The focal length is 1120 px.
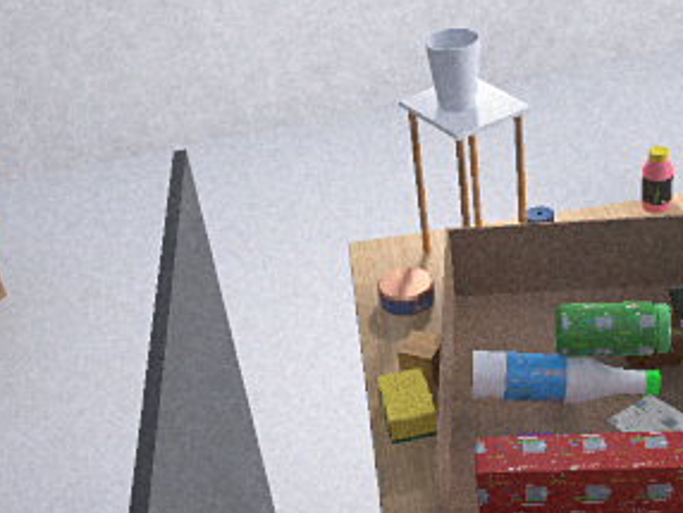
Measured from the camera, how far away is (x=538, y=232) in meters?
1.595

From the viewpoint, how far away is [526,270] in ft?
5.357

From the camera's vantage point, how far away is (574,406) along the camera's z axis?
143.3 centimetres

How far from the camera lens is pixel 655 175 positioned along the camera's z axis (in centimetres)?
175.2

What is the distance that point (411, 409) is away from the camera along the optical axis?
4.650ft

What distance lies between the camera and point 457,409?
4.790 feet

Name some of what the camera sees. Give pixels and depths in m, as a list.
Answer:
- sponge [407,406]: 1.422 m
- can [407,292]: 1.640 m

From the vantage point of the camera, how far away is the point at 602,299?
63.57 inches
